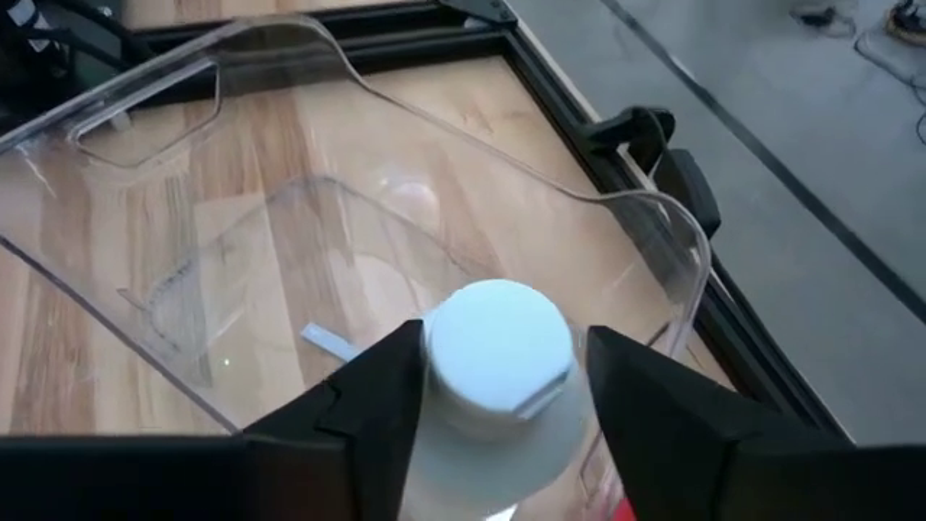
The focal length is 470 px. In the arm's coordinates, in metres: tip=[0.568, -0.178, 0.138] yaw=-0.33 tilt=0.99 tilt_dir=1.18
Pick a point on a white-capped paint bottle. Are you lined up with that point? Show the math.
White-capped paint bottle: at (499, 362)
Going straight down, the gripper lands at: (509, 342)
Offset right in the image ≈ -0.006 m
Offset up in the image ≈ -0.014 m
Image right, in the arm's axes = (cos(yaw), sin(yaw)) = (cos(-0.33), sin(-0.33)) = (0.946, -0.324)
Image up, in the arm's axes = (-sin(yaw), cos(yaw)) = (0.324, 0.946)
Move = offset right · image right + offset up · image up = -0.006 · (0.946, -0.324) + (-0.014) · (0.324, 0.946) = (-0.010, -0.011) m
New position = tip + move = (0.568, -0.178) + (-0.010, -0.011) = (0.558, -0.189) m
Distance to move = √((-0.010)² + (-0.011)²) = 0.015 m
Lined up (within 0.02 m)? 0.015 < 0.02, so yes
